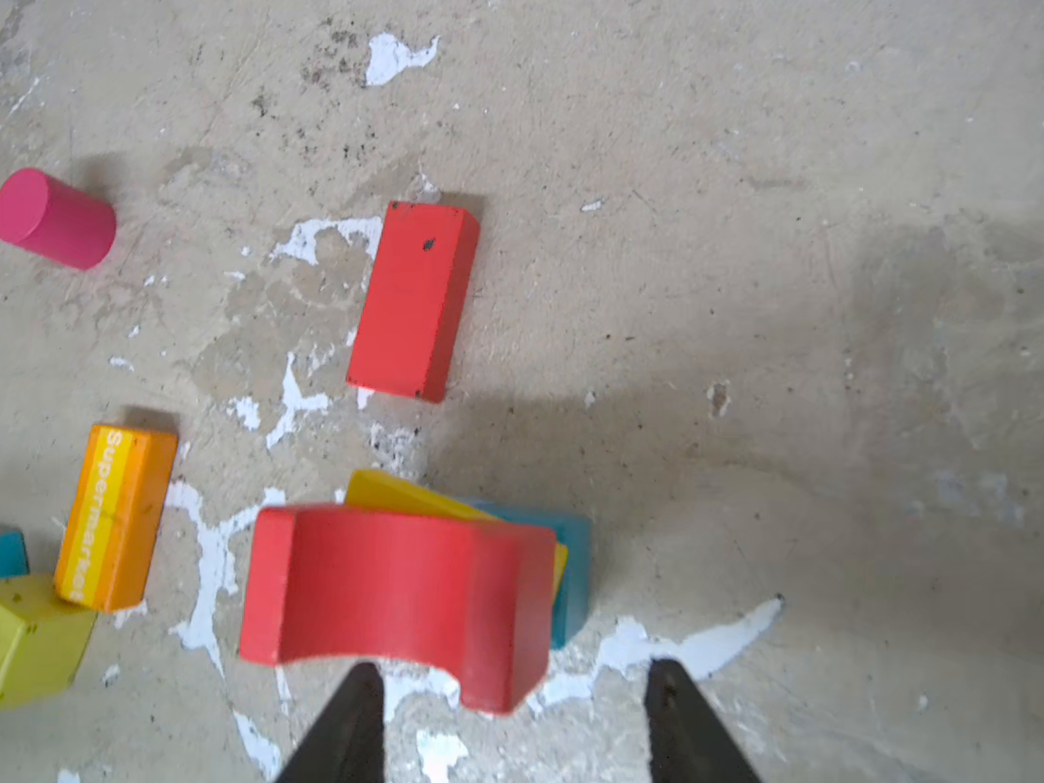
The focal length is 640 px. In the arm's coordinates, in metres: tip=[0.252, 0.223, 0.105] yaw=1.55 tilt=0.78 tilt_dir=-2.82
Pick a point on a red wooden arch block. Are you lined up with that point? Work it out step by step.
Red wooden arch block: at (365, 583)
Where the gripper would land, going straight down: (609, 611)
Offset right in the picture ~ -0.043 m
Offset up in the picture ~ 0.011 m
Picture right, in the arm's axes = (cos(yaw), sin(yaw)) = (cos(1.55), sin(1.55)) = (0.021, 1.000)
Picture up, in the arm's axes = (-sin(yaw), cos(yaw)) = (-1.000, 0.021)
Move = offset right * picture right + offset up * picture up = -0.043 * (0.021, 1.000) + 0.011 * (-1.000, 0.021) = (-0.012, -0.043) m
Target = tip + move = (0.252, 0.223) + (-0.012, -0.043) = (0.240, 0.180) m
Distance to move = sqrt((-0.012)**2 + (-0.043)**2) = 0.045 m
Lined up (within 0.02 m)? 0.045 >= 0.02, so no
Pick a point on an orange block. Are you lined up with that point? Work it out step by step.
Orange block: at (107, 551)
Where the gripper would land, going straight down: (609, 611)
Offset right in the picture ~ -0.171 m
Offset up in the picture ~ 0.014 m
Picture right, in the arm's axes = (cos(yaw), sin(yaw)) = (cos(1.55), sin(1.55)) = (0.021, 1.000)
Picture up, in the arm's axes = (-sin(yaw), cos(yaw)) = (-1.000, 0.021)
Move = offset right * picture right + offset up * picture up = -0.171 * (0.021, 1.000) + 0.014 * (-1.000, 0.021) = (-0.018, -0.171) m
Target = tip + move = (0.252, 0.223) + (-0.018, -0.171) = (0.234, 0.052) m
Distance to move = sqrt((-0.018)**2 + (-0.171)**2) = 0.172 m
Lined up (within 0.02 m)? 0.172 >= 0.02, so no
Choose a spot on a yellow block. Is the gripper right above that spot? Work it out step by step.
Yellow block: at (19, 634)
Where the gripper would land, going straight down: (609, 611)
Offset right in the picture ~ -0.189 m
Offset up in the picture ~ -0.009 m
Picture right, in the arm's axes = (cos(yaw), sin(yaw)) = (cos(1.55), sin(1.55)) = (0.021, 1.000)
Picture up, in the arm's axes = (-sin(yaw), cos(yaw)) = (-1.000, 0.021)
Move = offset right * picture right + offset up * picture up = -0.189 * (0.021, 1.000) + (-0.009) * (-1.000, 0.021) = (0.005, -0.189) m
Target = tip + move = (0.252, 0.223) + (0.005, -0.189) = (0.257, 0.034) m
Distance to move = sqrt(0.005**2 + (-0.189)**2) = 0.189 m
Lined up (within 0.02 m)? 0.189 >= 0.02, so no
